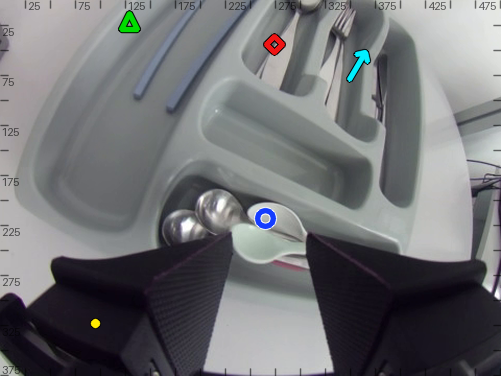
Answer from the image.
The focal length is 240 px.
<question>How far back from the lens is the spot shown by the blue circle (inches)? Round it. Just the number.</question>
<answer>6</answer>
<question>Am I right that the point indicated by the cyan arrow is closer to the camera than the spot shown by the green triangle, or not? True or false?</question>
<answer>false</answer>
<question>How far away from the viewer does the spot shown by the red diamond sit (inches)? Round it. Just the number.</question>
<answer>7</answer>
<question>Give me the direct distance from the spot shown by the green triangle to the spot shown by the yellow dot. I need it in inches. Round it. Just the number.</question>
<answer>7</answer>
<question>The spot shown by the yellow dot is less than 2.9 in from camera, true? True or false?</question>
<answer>true</answer>
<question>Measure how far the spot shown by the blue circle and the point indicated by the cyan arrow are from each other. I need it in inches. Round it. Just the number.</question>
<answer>8</answer>
